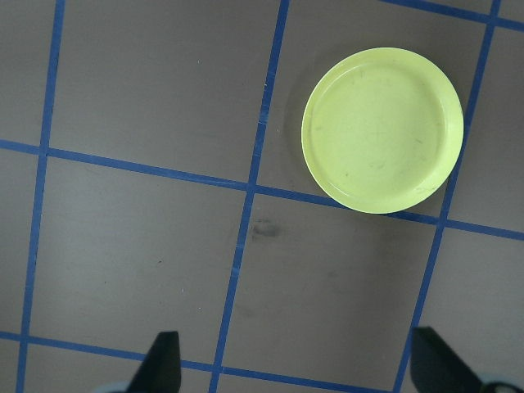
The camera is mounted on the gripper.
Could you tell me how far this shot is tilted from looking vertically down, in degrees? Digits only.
9
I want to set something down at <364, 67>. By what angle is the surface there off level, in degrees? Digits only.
18
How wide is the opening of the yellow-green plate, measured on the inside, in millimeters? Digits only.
175
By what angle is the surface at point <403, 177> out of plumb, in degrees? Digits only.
87
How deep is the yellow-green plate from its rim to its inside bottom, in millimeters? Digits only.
12
